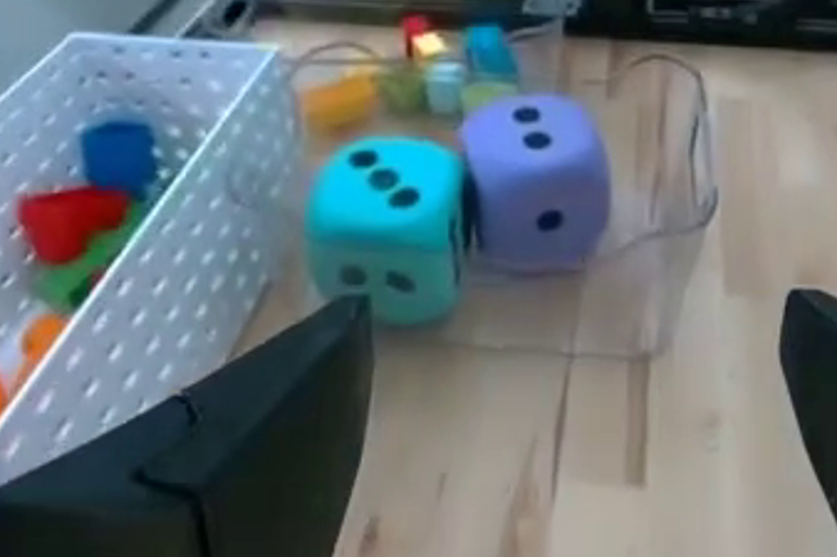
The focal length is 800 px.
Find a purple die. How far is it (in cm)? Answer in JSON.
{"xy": [533, 139], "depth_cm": 48.1}
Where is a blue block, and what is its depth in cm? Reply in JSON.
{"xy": [489, 53], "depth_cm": 68.5}
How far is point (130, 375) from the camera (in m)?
0.363
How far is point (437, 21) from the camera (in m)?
0.748
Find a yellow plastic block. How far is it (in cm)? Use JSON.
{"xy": [335, 102], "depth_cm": 65.2}
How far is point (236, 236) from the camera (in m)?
0.450
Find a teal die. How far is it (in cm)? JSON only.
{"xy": [385, 224], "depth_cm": 42.4}
